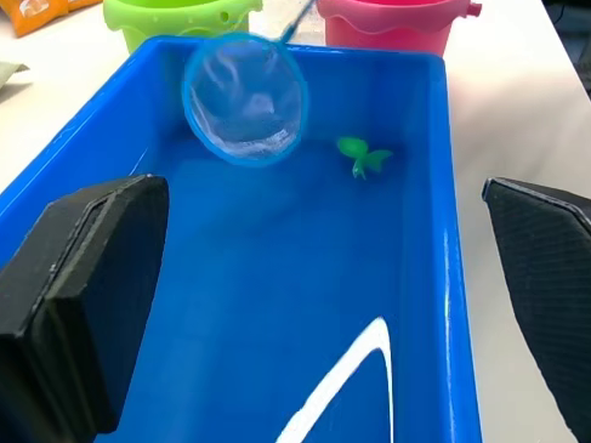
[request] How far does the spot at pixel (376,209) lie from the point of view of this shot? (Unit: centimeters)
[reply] 27.3 centimetres.
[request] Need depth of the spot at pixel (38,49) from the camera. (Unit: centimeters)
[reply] 48.3 centimetres.
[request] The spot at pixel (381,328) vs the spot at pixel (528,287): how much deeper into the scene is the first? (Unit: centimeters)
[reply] 13.2 centimetres.
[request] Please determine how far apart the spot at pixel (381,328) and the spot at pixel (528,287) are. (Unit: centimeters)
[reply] 13.7 centimetres.
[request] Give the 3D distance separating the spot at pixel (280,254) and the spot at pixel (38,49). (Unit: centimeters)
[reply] 39.5 centimetres.
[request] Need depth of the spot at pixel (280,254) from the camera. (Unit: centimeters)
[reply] 25.1 centimetres.
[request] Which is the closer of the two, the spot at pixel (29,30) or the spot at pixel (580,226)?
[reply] The spot at pixel (580,226).
